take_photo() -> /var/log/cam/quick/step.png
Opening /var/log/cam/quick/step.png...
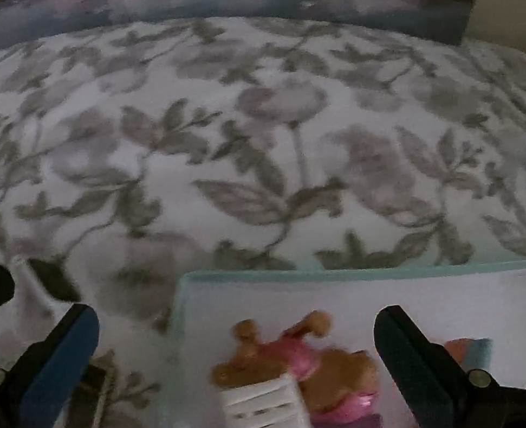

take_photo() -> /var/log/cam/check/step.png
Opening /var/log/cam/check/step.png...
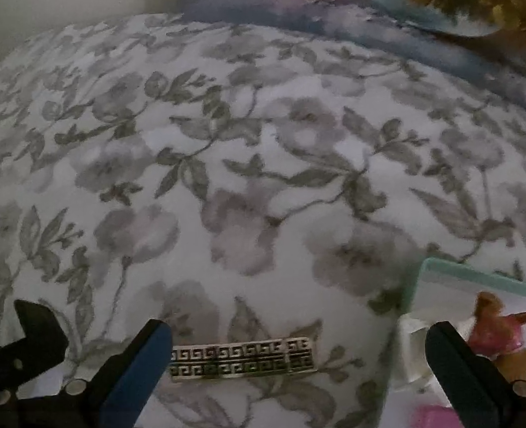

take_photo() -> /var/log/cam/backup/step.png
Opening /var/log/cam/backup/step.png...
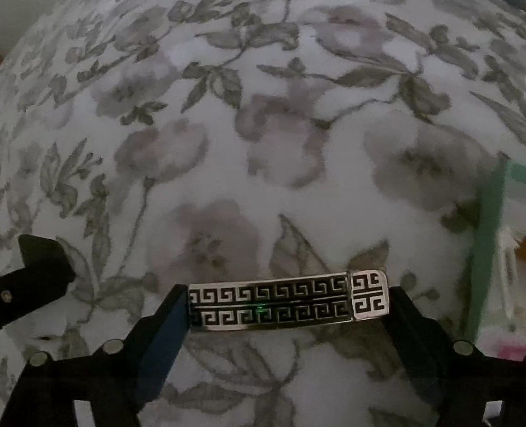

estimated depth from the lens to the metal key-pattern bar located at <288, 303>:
10.6 cm.
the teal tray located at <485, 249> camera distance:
9.3 cm.
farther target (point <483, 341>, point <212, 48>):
Point <212, 48>.
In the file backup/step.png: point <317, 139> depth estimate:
14.5 cm.
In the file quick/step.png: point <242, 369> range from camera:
14.3 cm.
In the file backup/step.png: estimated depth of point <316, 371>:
11.1 cm.
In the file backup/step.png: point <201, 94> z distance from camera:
17.2 cm.
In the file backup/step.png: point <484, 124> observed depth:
12.6 cm.
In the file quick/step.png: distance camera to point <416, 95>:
25.9 cm.
